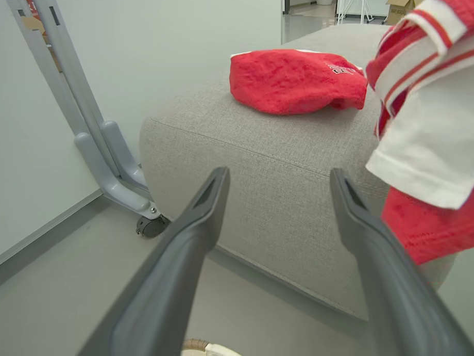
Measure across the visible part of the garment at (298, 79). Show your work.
True size ~ 9.3 cm
Opposite edges: (298, 50), (298, 113)
Size in pixels = 113 - 50 = 63 px
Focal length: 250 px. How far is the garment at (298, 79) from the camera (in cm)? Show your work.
Depth = focal length * true size / size in pixels = 250 * 9.3 / 63 = 36.9 cm
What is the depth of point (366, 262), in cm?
7.1
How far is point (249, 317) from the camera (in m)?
0.478
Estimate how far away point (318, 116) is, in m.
0.366
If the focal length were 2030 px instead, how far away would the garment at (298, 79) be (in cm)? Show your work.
Depth = focal length * true size / size in pixels = 2030 * 9.3 / 63 = 299.7 cm
